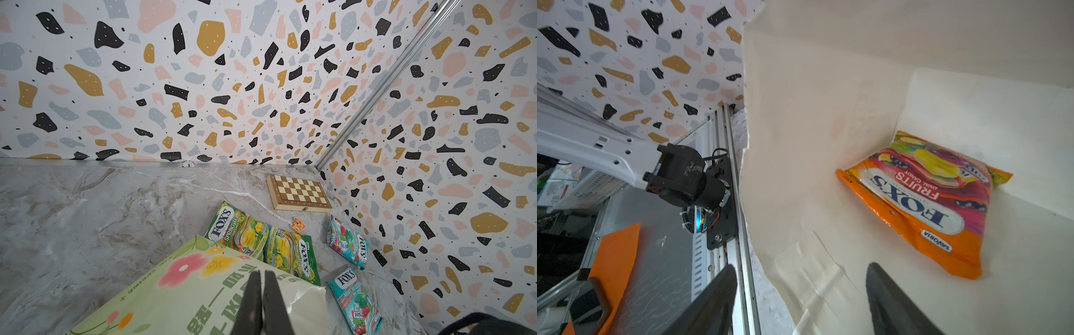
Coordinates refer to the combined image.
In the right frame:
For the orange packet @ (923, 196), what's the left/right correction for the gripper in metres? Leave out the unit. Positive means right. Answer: 0.137
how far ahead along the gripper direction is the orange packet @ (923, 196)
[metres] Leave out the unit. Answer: 0.107
